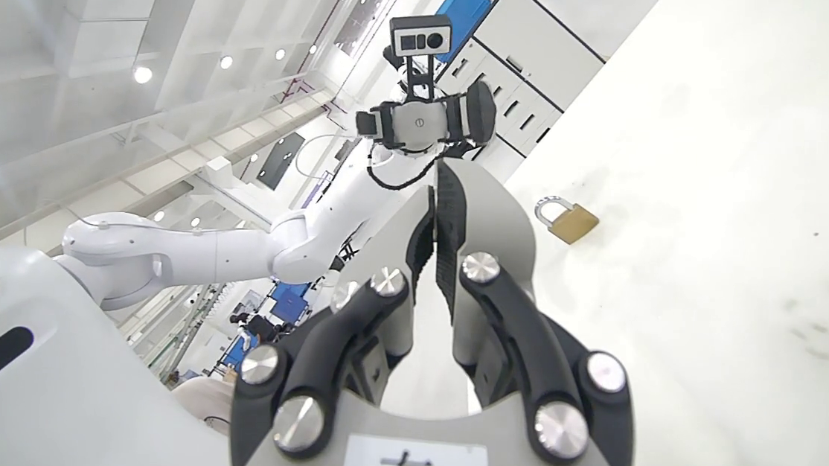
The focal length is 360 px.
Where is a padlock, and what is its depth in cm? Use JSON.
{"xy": [568, 219], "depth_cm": 38.4}
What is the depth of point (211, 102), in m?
5.244
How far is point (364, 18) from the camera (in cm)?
610.4
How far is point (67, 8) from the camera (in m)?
2.790
